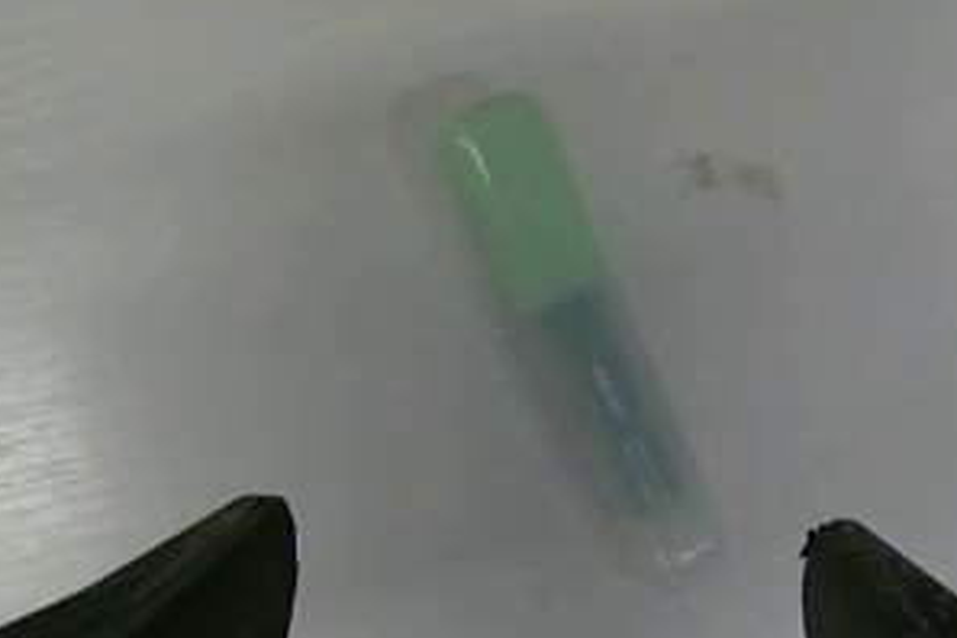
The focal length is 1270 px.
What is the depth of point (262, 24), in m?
0.274
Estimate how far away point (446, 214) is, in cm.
28.7
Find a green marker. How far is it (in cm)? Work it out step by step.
Pixel: (504, 156)
Opposite edges: (479, 103), (679, 571)
Apparent size = sqrt((679 - 479)**2 + (571 - 103)**2) = 509 px
True size ~ 11.9 cm
Distance from the camera = focal length * true size / apparent size = 1270 * 11.9 / 509 = 29.7 cm
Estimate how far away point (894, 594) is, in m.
0.113
